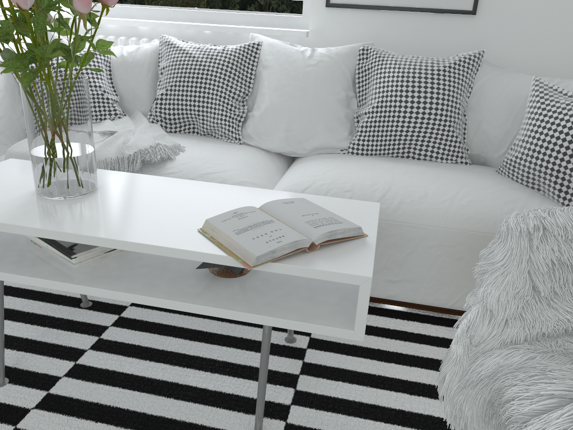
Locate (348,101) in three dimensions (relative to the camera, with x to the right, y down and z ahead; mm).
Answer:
(270, -495, 2166)

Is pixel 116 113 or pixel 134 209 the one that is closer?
pixel 134 209

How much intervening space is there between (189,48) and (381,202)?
3.99 ft

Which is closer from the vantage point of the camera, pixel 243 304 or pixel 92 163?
pixel 243 304

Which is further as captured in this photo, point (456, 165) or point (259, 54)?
point (259, 54)

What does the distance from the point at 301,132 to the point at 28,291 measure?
123 cm

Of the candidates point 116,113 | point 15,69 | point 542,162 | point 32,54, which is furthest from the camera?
point 116,113

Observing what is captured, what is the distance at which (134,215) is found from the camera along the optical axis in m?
1.25

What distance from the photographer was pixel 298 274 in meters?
1.05

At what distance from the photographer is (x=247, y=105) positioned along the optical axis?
2.29 metres

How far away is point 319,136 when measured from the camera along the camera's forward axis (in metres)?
2.12

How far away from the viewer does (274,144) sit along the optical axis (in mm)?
2152

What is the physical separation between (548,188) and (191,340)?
1.35 meters

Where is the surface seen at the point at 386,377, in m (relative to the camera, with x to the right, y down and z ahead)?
(0.30, 0.49, 1.50)

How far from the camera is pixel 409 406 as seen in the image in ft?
4.57

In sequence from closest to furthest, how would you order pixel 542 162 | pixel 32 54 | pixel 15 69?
pixel 15 69 → pixel 32 54 → pixel 542 162

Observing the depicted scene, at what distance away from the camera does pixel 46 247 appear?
1.33m

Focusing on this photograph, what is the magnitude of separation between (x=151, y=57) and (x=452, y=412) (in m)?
2.08

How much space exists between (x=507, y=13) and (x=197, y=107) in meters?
1.52

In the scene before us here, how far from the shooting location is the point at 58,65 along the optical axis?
134 centimetres

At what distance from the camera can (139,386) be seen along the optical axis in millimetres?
1408

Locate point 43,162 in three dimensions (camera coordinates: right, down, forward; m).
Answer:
(-0.62, -0.13, 1.28)

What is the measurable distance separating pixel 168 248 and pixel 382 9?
6.12ft
